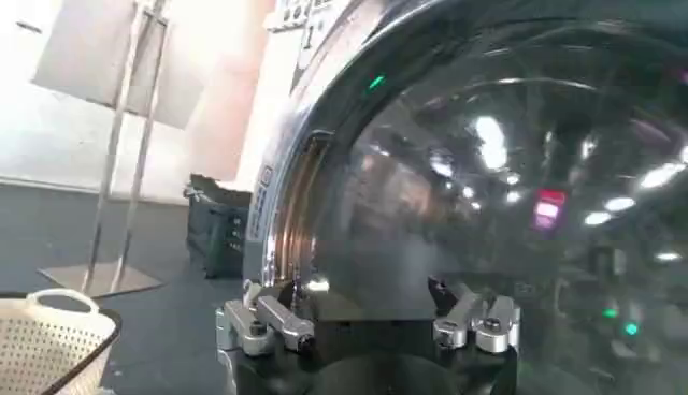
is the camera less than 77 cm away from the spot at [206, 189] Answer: Nope.
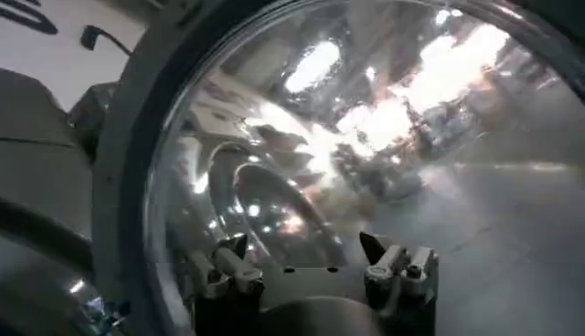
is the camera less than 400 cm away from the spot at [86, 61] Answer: Yep.
